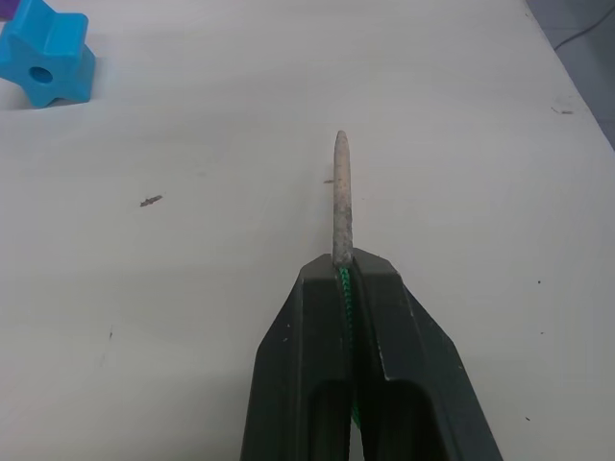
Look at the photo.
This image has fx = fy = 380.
From the camera's point of view, how much farther is point (54,55) than point (362,433)?
about 6.9 cm
What's the length of the vector from point (25,69) to point (205,378)?
about 13.2 cm
Compare point (25,69) with point (205,378): which one is closer to the camera?
point (205,378)
the depth at point (167,279)?
about 11.2 cm
depth of point (219,335)
about 10.2 cm
What depth would a depth sensor at the camera report for point (83,60)?
about 15.3 cm
